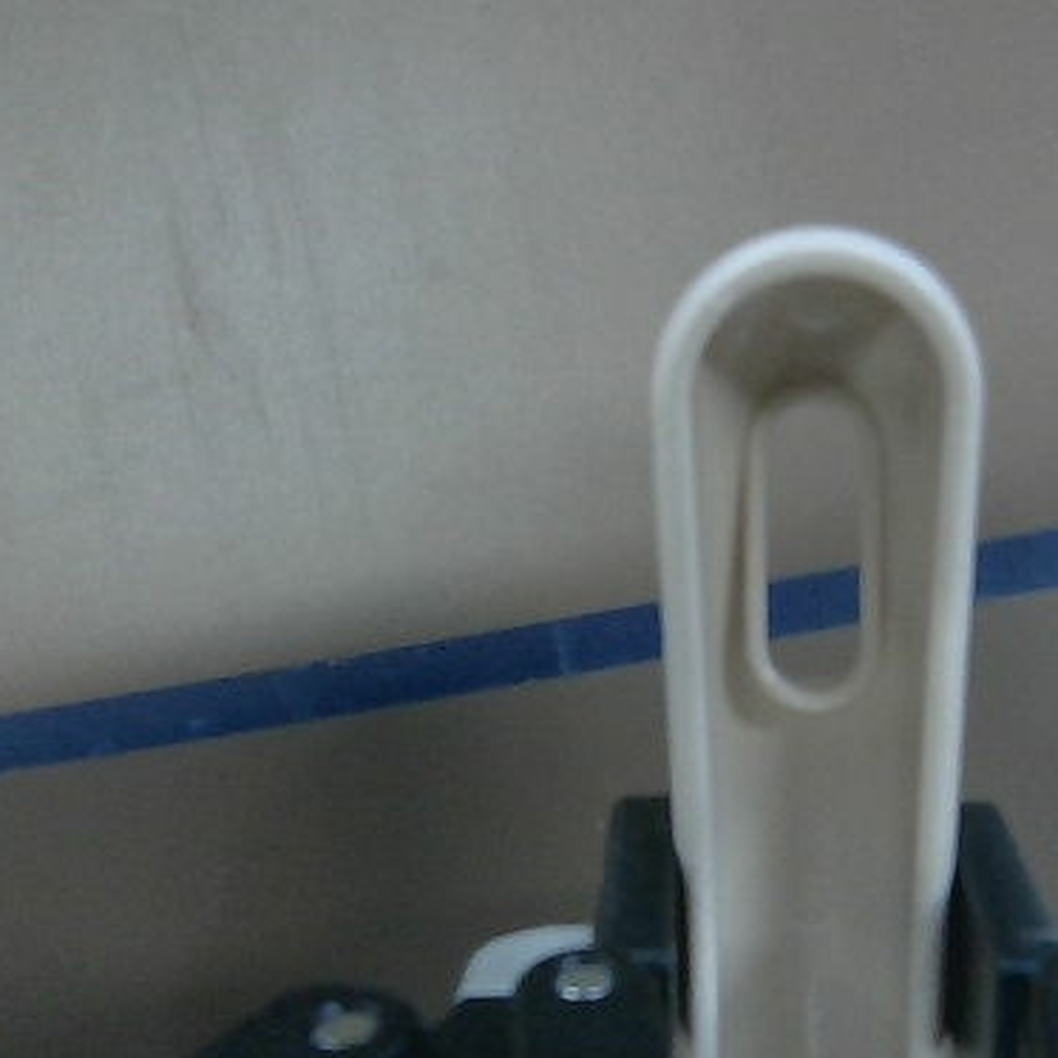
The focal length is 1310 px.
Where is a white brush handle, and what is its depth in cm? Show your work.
Location: (818, 795)
Edges: (673, 747), (960, 747)
Apparent span = 960 - 673 = 287 px
True span ≈ 3.2 cm
Distance = focal length * true span / apparent span = 1310 * 3.2 / 287 = 14.6 cm
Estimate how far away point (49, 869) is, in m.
0.232
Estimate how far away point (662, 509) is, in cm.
13.6
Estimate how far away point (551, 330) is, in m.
0.223
